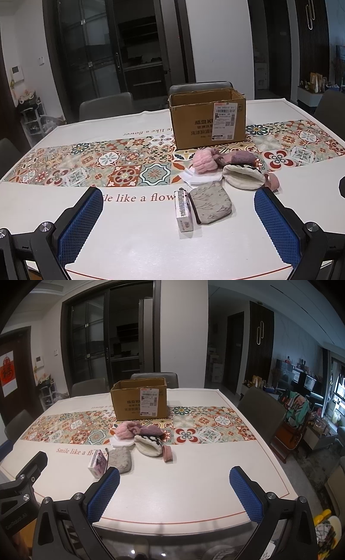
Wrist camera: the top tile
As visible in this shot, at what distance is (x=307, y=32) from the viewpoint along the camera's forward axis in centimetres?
181.6

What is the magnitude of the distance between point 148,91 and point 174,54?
1.997m

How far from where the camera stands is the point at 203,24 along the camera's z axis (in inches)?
55.33

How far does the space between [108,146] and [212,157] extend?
428mm

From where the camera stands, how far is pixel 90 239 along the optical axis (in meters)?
0.329

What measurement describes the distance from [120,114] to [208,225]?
0.857 meters

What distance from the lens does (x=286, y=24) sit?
2144mm

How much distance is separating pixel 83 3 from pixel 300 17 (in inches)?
112.85

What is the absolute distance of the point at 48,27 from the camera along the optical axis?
55.95 inches

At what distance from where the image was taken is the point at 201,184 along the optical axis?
17.24 inches

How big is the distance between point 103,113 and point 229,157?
84.3 centimetres

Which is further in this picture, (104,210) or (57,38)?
(57,38)

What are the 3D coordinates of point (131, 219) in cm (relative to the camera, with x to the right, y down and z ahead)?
(-9.1, 17.7, 37.5)

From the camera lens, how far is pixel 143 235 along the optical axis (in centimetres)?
33.4

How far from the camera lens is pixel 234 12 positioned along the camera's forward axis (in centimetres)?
131.4

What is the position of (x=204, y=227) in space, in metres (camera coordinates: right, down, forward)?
(0.062, 0.174, 0.332)

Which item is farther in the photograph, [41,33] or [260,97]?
[260,97]

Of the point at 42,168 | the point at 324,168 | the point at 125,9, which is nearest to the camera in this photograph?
the point at 324,168

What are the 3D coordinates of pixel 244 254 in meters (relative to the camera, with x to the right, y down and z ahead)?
(0.125, 0.204, 0.260)

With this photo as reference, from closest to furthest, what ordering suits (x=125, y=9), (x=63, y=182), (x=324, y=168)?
1. (x=324, y=168)
2. (x=63, y=182)
3. (x=125, y=9)

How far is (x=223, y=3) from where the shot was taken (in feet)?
4.204

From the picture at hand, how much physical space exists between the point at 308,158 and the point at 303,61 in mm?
2577

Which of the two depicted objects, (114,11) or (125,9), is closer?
(114,11)
